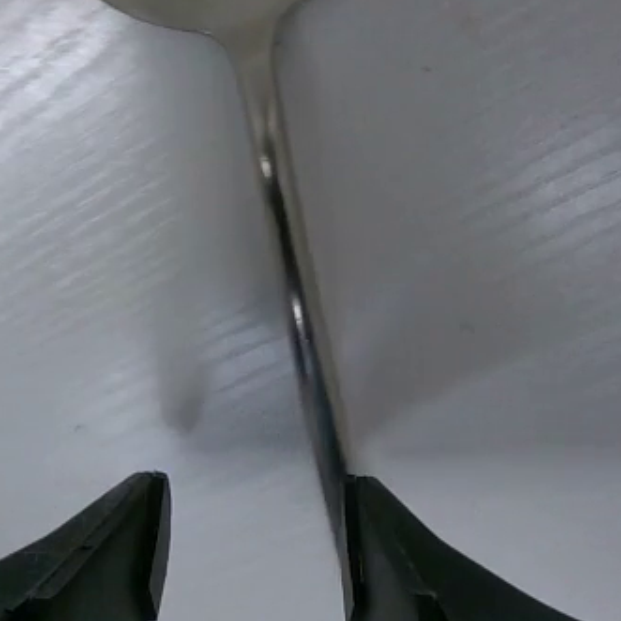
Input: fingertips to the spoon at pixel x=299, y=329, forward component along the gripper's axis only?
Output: Approximately 2.2 cm.
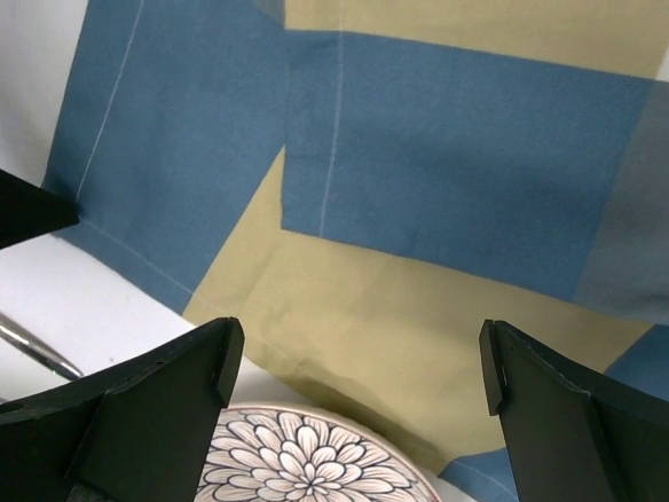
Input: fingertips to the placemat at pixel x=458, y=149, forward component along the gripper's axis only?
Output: Approximately 8.9 cm.
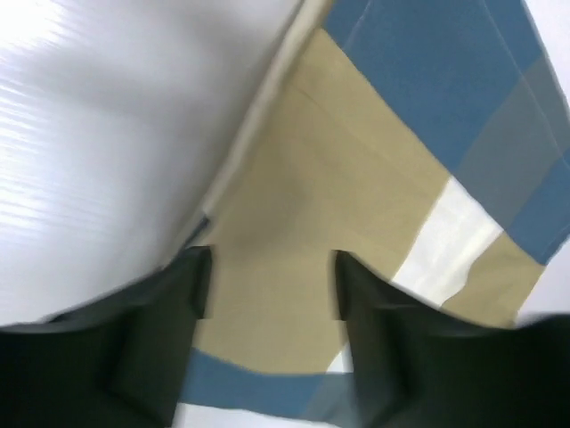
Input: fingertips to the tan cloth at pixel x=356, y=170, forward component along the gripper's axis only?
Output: Approximately 9.0 cm.
